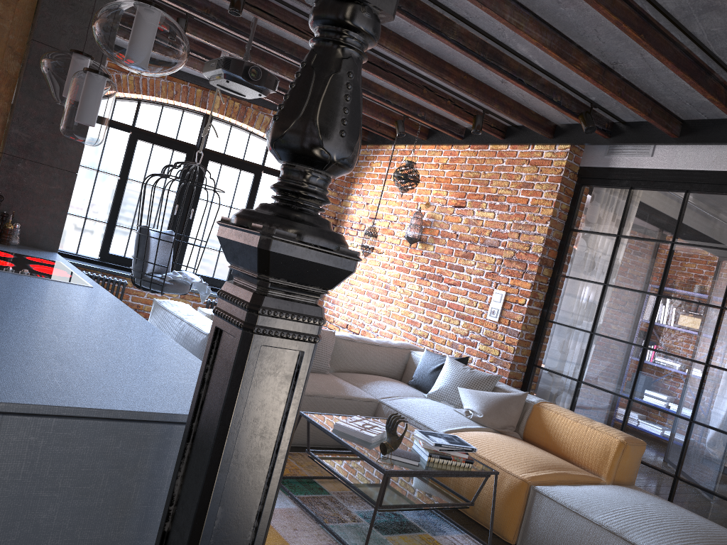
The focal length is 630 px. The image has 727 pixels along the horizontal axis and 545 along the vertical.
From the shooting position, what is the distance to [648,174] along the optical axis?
457 centimetres

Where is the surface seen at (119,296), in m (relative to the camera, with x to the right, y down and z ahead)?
(-2.58, 0.22, 6.66)

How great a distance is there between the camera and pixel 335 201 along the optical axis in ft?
23.9

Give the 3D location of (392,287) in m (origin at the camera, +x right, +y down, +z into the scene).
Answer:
(0.29, 0.11, 6.32)

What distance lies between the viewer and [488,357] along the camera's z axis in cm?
518

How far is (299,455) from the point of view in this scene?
3.88 m

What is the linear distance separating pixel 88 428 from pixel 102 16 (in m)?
1.68

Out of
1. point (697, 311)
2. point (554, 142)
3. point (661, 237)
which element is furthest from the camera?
point (554, 142)

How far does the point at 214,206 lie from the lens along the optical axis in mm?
43556

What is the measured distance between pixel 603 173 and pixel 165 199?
135ft

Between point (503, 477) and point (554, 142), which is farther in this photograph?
point (554, 142)

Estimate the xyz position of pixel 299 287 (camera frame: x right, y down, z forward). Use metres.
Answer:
(-0.11, 0.02, 1.08)

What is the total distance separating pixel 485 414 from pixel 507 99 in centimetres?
230

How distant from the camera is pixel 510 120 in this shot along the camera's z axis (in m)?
5.26

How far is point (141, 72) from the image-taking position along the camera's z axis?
244 centimetres

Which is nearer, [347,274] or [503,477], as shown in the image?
[347,274]

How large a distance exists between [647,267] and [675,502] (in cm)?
158

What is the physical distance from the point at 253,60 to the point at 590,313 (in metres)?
3.32

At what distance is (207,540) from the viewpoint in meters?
1.06

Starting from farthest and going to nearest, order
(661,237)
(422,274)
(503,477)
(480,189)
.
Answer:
(422,274) > (480,189) > (661,237) > (503,477)

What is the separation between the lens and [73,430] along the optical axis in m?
1.22

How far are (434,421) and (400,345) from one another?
4.71 feet
